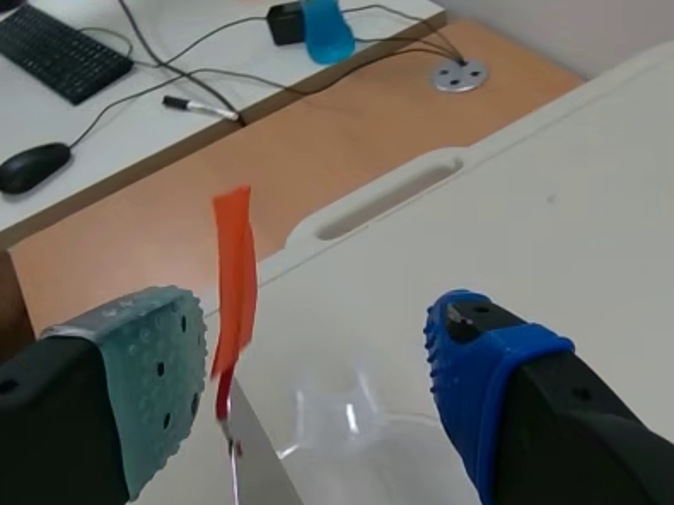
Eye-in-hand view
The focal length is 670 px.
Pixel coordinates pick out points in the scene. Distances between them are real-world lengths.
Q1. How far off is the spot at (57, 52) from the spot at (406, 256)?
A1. 0.949 m

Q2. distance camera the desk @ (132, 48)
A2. 1.110 m

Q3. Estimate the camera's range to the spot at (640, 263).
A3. 0.347 m

